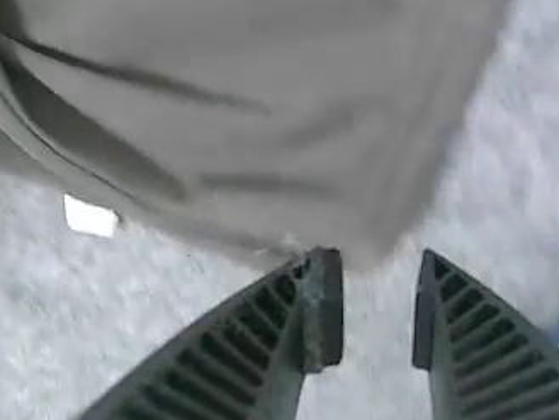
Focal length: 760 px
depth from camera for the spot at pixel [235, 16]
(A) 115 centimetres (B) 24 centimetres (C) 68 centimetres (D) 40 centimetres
B
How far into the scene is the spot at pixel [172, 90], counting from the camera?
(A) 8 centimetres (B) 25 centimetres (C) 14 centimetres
B
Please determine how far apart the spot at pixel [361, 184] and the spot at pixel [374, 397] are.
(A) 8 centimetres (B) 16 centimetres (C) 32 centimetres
A
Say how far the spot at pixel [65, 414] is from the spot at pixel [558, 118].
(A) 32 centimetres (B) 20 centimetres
B
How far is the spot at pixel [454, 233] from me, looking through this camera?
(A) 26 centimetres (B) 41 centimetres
A
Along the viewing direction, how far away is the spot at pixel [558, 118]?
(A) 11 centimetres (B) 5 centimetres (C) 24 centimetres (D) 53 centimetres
C
